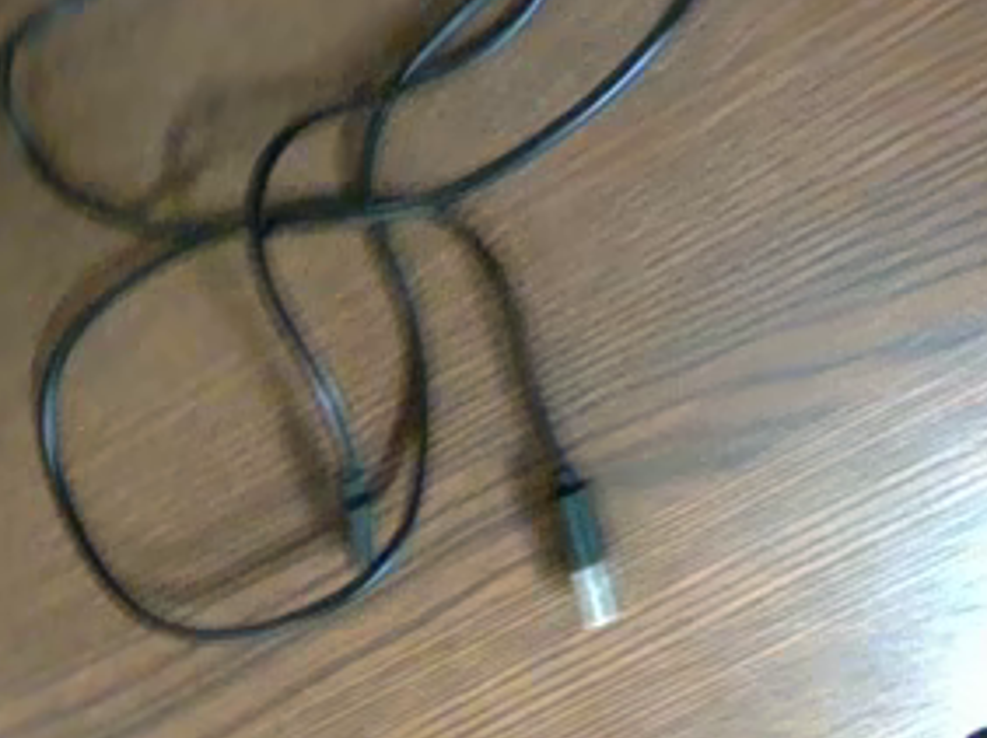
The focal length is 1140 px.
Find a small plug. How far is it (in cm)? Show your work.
Location: (572, 491)
Opposite edges: (571, 475), (601, 626)
Size in the image = sqrt((601 - 571)^2 + (626 - 475)^2) = 154 px
Real size: about 3.4 cm
Depth = focal length * real size / size in the image = 1140 * 3.4 / 154 = 25.2 cm
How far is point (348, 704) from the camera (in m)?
0.254
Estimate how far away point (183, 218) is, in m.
0.244
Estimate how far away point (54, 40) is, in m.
0.242
